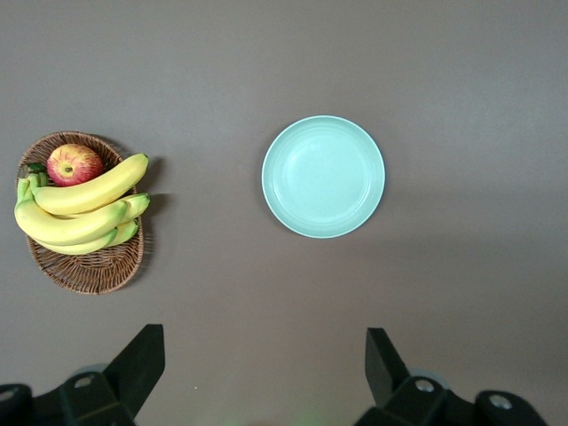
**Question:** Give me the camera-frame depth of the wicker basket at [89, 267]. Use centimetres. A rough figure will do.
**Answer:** 62 centimetres.

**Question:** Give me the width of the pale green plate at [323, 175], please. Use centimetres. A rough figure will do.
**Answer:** 20 centimetres.

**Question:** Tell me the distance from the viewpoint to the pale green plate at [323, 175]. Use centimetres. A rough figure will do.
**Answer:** 58 centimetres.

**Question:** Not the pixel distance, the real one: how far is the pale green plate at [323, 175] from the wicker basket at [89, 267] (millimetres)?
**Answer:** 451 millimetres.

